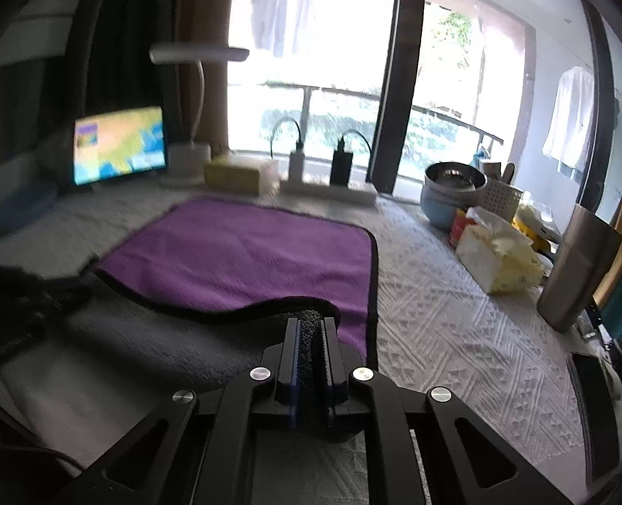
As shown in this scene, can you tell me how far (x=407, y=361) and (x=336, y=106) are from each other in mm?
2000

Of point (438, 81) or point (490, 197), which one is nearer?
point (490, 197)

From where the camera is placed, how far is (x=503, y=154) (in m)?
1.589

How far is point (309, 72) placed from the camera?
4.561 ft

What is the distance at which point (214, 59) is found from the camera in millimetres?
283

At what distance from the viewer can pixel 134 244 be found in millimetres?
247

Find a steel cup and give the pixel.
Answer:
(575,273)

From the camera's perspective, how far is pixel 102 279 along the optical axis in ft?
0.554

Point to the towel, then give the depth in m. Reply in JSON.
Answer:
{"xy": [246, 257], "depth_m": 0.259}

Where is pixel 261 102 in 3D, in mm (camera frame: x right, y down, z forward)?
(-397, -1208, 1745)

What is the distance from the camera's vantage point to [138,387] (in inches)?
4.17

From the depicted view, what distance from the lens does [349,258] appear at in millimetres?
280

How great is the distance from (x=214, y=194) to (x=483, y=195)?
1.527 ft

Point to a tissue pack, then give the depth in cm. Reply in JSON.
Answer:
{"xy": [497, 257], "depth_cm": 24.4}

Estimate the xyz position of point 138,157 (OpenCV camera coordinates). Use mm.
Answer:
(-387, -218, 444)

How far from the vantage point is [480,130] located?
1647 millimetres

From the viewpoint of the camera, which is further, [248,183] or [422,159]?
[422,159]

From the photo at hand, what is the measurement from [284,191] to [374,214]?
0.171 metres

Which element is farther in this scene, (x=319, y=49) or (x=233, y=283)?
(x=319, y=49)

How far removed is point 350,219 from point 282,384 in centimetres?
34.4
